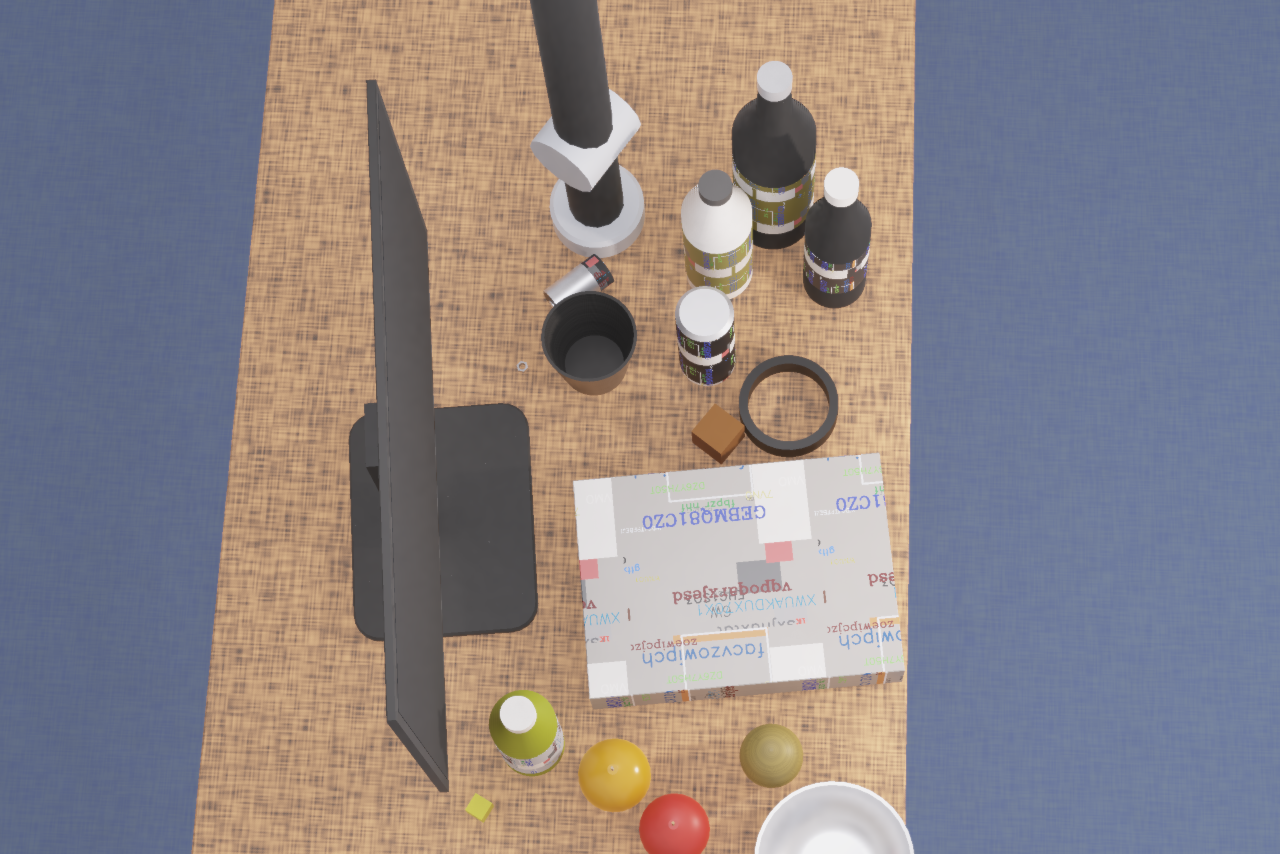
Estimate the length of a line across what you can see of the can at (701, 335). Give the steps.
True size ≈ 5.1 cm
Edges: (677, 337), (734, 334)
Size in the image = √((734 - 677)² + (337 - 334)²) = 57 px
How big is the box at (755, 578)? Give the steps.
True size ≈ 27.9 cm
Edges: (582, 595), (892, 566)
Size in the image = √((892 - 582)² + (595 - 566)²) = 311 px
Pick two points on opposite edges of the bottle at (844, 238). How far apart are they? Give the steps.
True size ≈ 5.7 cm
Edges: (805, 236), (869, 240)
Size in the image = √((869 - 805)² + (240 - 236)²) = 64 px
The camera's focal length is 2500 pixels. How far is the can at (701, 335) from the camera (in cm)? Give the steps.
Distance = focal length · true size / size in the image = 2500 · 5.1 / 57 = 223.7 cm
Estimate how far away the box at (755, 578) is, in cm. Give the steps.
Distance = focal length · true size / size in the image = 2500 · 27.9 / 311 = 224.3 cm
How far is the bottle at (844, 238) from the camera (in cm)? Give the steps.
Distance = focal length · true size / size in the image = 2500 · 5.7 / 64 = 222.7 cm
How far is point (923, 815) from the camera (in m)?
2.918
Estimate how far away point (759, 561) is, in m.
2.251
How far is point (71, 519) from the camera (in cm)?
307.6
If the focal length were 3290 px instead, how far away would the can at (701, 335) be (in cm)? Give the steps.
Distance = focal length · true size / size in the image = 3290 · 5.1 / 57 = 294.4 cm
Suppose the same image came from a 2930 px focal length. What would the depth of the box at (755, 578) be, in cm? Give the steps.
Distance = focal length · true size / size in the image = 2930 · 27.9 / 311 = 262.9 cm
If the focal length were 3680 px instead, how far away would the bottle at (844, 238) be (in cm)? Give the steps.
Distance = focal length · true size / size in the image = 3680 · 5.7 / 64 = 327.8 cm
